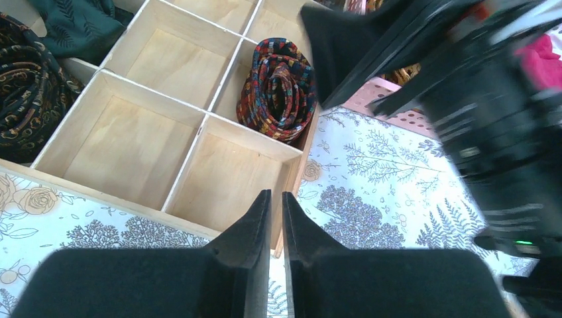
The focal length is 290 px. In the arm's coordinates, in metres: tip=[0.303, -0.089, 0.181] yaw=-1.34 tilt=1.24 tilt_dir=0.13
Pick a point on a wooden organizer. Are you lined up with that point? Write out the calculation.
Wooden organizer: at (151, 152)
Spot straight below the gripper: (233, 233)
Gap right in the image ≈ -0.095 m
Gap up in the image ≈ 0.083 m
Image right, in the arm's axes = (cos(yaw), sin(yaw)) = (cos(-1.34), sin(-1.34)) = (0.229, -0.973)
Image up, in the arm's axes = (-sin(yaw), cos(yaw)) = (0.973, 0.229)
Move = gap right · image right + gap up · image up = -0.095 · (0.229, -0.973) + 0.083 · (0.973, 0.229) = (0.059, 0.111) m
Target = tip + move = (0.303, -0.089) + (0.059, 0.111) = (0.362, 0.022) m
Length of the move = √(0.059² + 0.111²) = 0.126 m
Lined up (within 0.02 m)? 0.126 ≥ 0.02, so no
